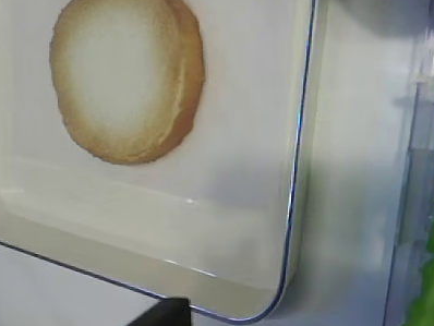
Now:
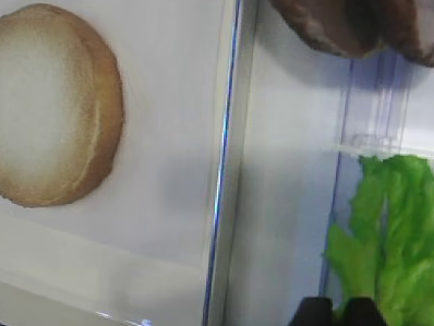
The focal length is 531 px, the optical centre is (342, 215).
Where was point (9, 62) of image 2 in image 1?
[99, 28]
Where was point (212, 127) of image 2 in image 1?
[288, 81]
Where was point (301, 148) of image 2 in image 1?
[374, 98]
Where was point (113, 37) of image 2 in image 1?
[195, 1]
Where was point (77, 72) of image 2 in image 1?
[164, 33]
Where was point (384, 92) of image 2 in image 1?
out of view
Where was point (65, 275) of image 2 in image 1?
[149, 229]
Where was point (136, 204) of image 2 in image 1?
[216, 159]
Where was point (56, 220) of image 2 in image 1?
[140, 178]
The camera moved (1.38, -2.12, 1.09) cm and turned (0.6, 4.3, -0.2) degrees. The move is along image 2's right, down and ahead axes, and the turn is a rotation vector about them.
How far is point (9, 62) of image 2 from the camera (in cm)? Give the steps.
In image 1: (99, 28)
Lens distortion: small
With the camera's turn undone = (99, 28) rotated by (-0.6, -4.3, 0.2) degrees = (51, 26)
Parallax in x = 51 - 9 = 42 px
Pixels from centre = 51 - 342 = -291 px
Depth = (focal length × move right - pixels from centre × move ahead) / parallax = (531 × 1.38 - (-291) × 1.09) / 42 = (732.78 - (-317.19)) / 42 = 1049.97 / 42 = 25.0 cm
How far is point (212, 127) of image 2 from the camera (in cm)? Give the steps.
In image 1: (288, 81)
Lens distortion: small
With the camera's turn undone = (288, 81) rotated by (-0.6, -4.3, 0.2) degrees = (248, 85)
Parallax in y = 85 - 127 = -42 px
Pixels from centre = 85 - 215 = -130 px
Depth = (focal length × move down - pixels from centre × move ahead) / parallax = (531 × (-2.12) - (-130) × 1.09) / (-42) = (-1125.72 - (-141.7)) / (-42) = -984.02 / (-42) = 23.4 cm
